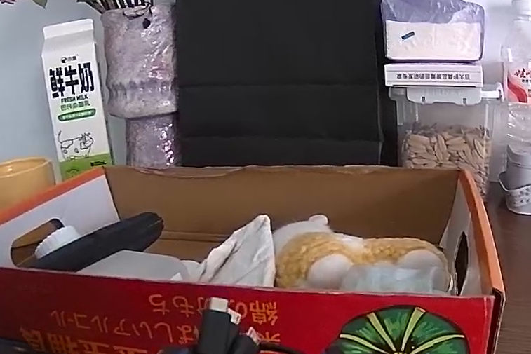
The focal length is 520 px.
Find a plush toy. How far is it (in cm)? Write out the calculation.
Pixel: (316, 256)
Opposite edges: (275, 252), (442, 252)
Apparent size = 442 - 275 = 167 px
Physical size ≈ 9.5 cm
Distance = focal length · physical size / apparent size = 520 · 9.5 / 167 = 29.6 cm
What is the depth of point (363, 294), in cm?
19.6
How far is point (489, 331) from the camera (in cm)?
18.8
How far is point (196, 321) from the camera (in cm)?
22.5
